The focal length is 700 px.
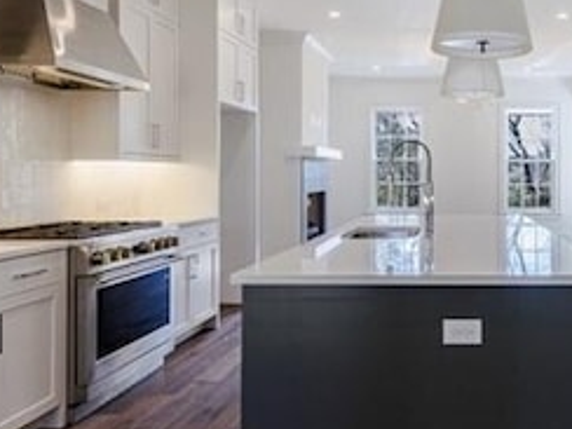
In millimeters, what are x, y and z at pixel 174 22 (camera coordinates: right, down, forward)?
(-774, -1439, 5445)

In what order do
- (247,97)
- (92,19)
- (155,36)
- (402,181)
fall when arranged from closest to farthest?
(92,19) < (155,36) < (247,97) < (402,181)

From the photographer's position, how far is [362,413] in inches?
90.0

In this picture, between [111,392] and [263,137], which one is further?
[263,137]

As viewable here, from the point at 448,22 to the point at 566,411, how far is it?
1.35 m

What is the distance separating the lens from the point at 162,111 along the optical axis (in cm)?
527

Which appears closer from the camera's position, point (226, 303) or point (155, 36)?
point (155, 36)

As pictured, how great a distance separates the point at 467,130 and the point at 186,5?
615 centimetres

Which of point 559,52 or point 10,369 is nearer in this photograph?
point 10,369

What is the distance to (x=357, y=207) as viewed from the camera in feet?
35.8

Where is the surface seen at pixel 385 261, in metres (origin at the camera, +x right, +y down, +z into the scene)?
(0.36, 0.17, 2.47)

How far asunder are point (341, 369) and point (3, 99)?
2785mm

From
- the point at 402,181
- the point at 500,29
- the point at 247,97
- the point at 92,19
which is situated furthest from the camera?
the point at 402,181

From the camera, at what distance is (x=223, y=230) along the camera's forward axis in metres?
6.71

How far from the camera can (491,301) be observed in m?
2.17

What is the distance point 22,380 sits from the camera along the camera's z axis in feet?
11.4

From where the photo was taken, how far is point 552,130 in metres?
10.5

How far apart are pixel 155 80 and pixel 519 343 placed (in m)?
3.66

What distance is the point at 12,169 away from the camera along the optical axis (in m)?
4.35

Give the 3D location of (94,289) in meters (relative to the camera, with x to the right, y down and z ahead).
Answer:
(-0.89, 0.36, 3.83)

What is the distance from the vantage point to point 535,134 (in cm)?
1054

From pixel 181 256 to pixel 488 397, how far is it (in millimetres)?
3133

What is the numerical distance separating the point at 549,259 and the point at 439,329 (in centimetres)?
55
